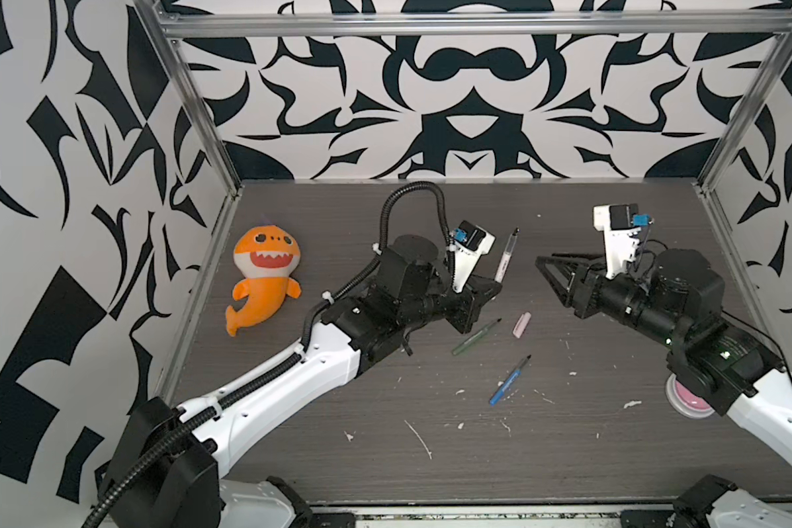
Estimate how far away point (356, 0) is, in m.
0.945
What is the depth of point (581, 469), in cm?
82.2
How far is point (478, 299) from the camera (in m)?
0.671
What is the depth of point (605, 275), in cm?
61.9
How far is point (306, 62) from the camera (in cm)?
104.0
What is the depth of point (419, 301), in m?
0.650
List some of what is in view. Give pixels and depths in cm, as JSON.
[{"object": "dark green pen", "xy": [464, 345], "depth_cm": 95.8}, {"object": "orange shark plush toy", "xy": [266, 257], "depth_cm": 98.5}]
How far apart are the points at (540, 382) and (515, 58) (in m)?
0.650
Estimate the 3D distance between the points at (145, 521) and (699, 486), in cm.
66.4
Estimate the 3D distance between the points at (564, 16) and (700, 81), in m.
0.351
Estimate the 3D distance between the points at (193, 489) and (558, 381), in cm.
65.6
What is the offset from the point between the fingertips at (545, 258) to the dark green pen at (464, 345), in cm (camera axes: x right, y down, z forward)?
-10.5, 17.7, 25.4
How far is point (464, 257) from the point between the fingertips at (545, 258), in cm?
11.5
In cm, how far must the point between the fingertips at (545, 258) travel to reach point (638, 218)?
14.4
